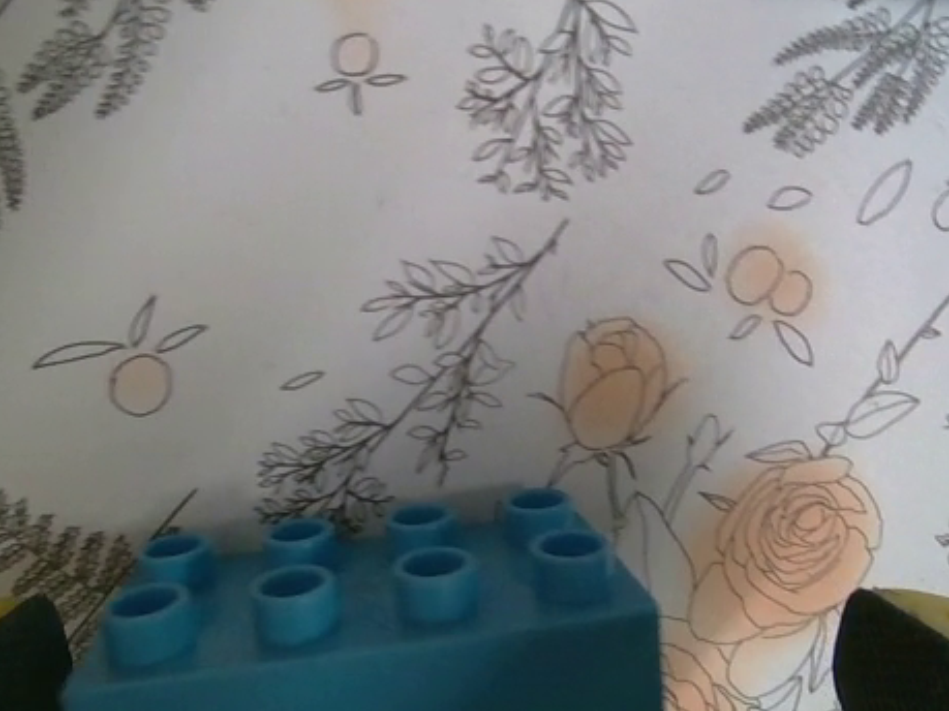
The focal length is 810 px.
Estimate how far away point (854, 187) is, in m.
0.116
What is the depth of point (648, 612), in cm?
8.7
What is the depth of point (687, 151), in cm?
11.3
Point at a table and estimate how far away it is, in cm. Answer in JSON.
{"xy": [286, 151], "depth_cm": 10.6}
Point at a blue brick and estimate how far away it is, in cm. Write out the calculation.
Position in the image: (369, 670)
Opposite edges: (66, 706), (657, 621)
Size in pixels = sqrt((657 - 66)^2 + (706 - 621)^2) = 597 px
Actual size ≈ 6.2 cm
Distance = focal length * actual size / size in pixels = 810 * 6.2 / 597 = 8.4 cm
